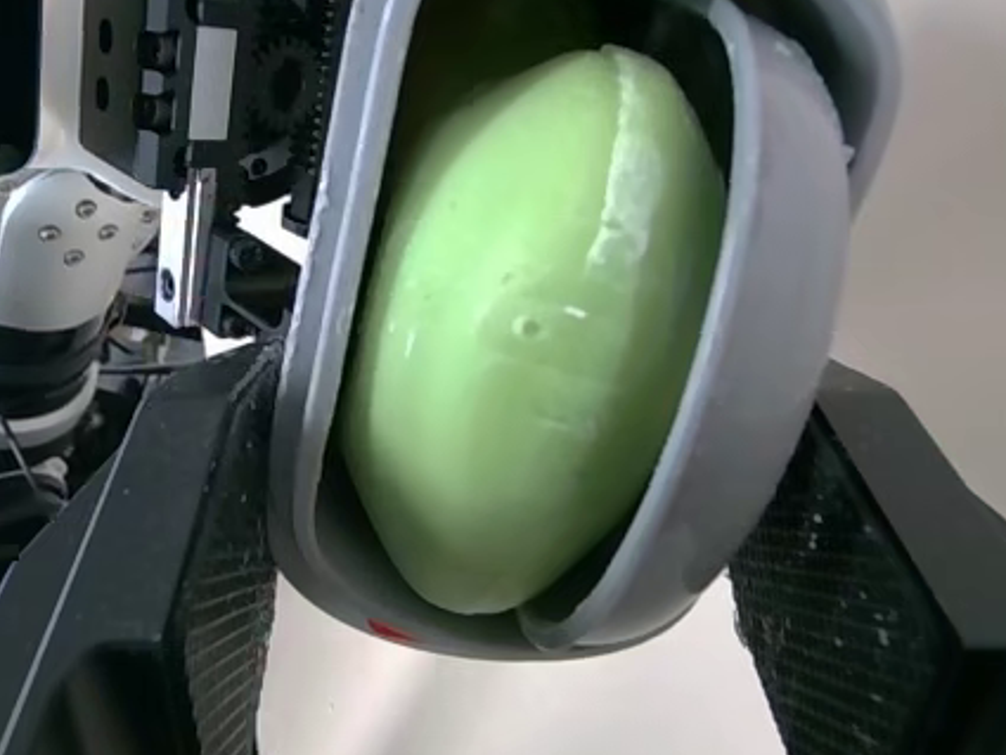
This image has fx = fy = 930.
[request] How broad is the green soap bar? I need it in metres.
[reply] 0.023 meters.
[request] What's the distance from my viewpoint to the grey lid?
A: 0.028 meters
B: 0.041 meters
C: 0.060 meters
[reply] C: 0.060 meters
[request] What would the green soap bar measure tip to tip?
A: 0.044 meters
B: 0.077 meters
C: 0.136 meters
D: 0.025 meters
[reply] A: 0.044 meters
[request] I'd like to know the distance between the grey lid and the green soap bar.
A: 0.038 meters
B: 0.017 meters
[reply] B: 0.017 meters
